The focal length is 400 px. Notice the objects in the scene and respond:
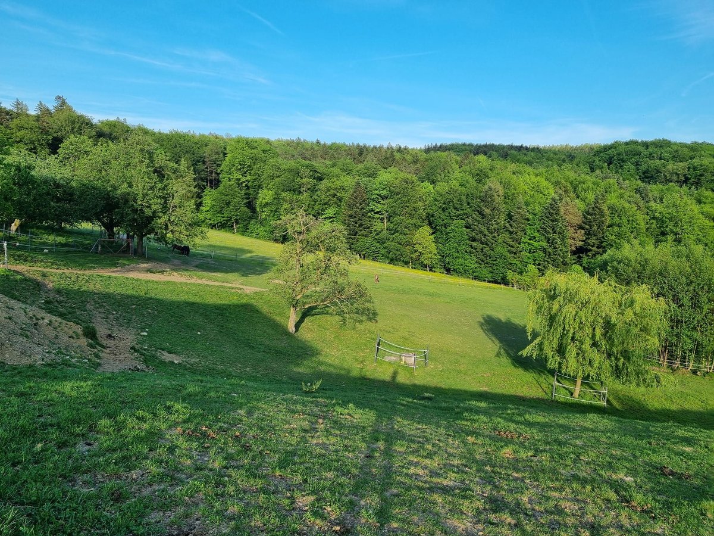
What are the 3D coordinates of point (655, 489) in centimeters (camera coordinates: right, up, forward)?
(662, -489, 879)

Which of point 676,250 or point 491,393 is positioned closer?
point 491,393

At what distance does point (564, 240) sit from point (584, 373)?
5828 centimetres

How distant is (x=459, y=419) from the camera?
14055mm

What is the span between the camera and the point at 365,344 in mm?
31031

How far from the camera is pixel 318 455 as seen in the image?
8.59 meters

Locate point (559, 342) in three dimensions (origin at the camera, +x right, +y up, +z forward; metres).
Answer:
(13.75, -5.03, 26.95)

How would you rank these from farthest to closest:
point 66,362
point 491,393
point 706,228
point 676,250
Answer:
point 706,228 → point 676,250 → point 491,393 → point 66,362

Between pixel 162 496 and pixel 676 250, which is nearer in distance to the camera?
pixel 162 496

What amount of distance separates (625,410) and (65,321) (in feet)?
106

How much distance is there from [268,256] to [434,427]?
53991mm

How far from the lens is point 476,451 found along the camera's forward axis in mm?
10312

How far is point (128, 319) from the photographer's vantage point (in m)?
23.1

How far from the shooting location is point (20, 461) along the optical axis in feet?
20.3

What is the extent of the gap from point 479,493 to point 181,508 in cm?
556

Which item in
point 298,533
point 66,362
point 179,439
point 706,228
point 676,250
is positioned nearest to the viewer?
point 298,533

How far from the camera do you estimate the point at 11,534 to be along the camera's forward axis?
4707 mm

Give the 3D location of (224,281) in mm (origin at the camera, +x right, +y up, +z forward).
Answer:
(-13067, -1374, 39031)

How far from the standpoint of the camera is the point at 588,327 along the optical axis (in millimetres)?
25781

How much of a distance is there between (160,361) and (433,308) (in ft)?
107

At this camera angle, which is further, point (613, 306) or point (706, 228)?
point (706, 228)

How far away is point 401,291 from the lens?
172 ft

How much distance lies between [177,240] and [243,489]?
116 feet
